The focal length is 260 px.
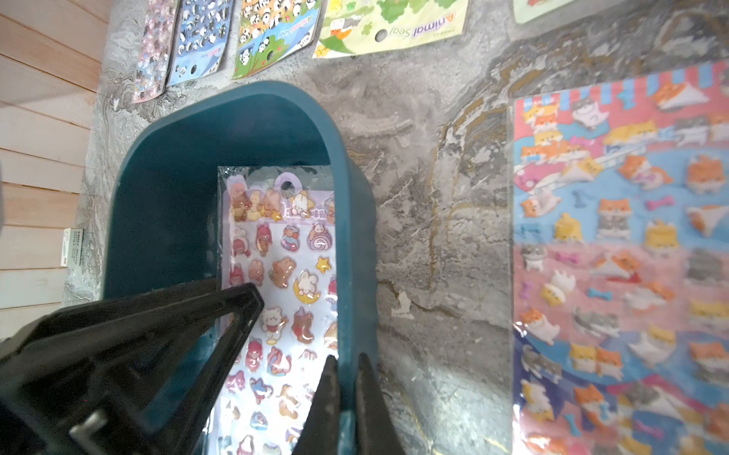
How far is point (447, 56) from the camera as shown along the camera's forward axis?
5.39 inches

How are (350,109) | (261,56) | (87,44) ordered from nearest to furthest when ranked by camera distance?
(350,109), (261,56), (87,44)

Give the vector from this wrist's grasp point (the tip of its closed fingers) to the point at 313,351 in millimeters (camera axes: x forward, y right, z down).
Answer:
(47, -22, 16)

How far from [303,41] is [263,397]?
0.741 ft

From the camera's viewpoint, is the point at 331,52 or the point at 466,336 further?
the point at 331,52

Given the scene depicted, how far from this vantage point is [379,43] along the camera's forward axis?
0.157 m

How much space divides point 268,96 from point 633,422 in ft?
0.595

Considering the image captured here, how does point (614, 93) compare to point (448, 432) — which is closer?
point (614, 93)

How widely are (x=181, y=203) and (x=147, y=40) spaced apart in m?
0.310

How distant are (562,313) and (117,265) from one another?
0.231 metres

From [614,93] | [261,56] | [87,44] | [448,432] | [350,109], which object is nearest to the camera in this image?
[614,93]

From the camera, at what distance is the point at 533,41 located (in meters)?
0.117

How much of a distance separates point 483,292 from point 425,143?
3.02 inches

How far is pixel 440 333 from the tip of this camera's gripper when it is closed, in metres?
0.055

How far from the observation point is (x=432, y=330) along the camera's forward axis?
12.9 centimetres

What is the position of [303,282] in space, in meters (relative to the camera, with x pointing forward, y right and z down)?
(0.147, -0.027, 0.031)

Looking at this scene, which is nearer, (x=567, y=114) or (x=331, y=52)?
(x=567, y=114)

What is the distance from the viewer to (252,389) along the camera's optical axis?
0.156m

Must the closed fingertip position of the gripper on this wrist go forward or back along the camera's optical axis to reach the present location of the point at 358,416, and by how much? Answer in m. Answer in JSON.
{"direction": "back", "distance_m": 0.028}

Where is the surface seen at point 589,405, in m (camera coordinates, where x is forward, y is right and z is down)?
(0.098, 0.092, 0.065)

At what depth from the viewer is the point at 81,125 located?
0.478m

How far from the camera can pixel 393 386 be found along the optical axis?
137 mm

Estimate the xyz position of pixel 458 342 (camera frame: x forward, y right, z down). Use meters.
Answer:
(0.123, 0.052, 0.053)

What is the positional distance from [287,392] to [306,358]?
24mm

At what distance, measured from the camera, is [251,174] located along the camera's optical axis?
16.6 centimetres

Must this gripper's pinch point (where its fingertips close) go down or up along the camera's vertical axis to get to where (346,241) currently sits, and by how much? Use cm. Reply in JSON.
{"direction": "up", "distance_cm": 4.6}

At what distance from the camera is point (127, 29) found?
390mm
